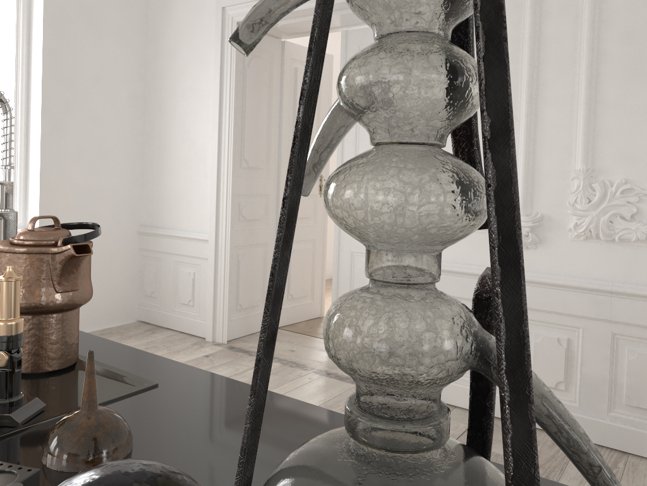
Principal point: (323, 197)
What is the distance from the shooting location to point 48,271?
38.9 inches

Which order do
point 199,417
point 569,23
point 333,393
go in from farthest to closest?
point 333,393
point 569,23
point 199,417

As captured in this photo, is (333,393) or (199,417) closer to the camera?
(199,417)

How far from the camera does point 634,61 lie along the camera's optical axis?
2.67 m

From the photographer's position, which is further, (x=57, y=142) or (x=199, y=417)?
(x=57, y=142)

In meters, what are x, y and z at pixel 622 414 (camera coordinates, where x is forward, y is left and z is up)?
(2.70, -1.45, -1.05)

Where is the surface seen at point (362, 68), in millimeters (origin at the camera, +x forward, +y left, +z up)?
(327, -23, 76)

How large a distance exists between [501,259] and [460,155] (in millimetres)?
147

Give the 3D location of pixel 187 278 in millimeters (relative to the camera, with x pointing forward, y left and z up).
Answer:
(4436, 1076, -638)

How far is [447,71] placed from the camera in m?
0.32

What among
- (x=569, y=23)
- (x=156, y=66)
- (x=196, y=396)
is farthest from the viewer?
(x=156, y=66)

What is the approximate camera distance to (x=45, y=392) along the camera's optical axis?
93cm

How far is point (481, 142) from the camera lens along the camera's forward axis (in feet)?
10.2

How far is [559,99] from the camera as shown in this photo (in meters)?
2.86

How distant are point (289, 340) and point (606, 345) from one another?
7.76ft

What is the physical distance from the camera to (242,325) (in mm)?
4420

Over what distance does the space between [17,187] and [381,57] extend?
4406 millimetres

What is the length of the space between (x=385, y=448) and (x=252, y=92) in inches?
165

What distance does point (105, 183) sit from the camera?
14.8ft

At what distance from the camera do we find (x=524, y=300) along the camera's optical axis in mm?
289

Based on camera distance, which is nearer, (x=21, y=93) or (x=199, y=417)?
(x=199, y=417)

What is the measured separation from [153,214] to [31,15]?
175 cm

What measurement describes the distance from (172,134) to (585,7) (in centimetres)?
313
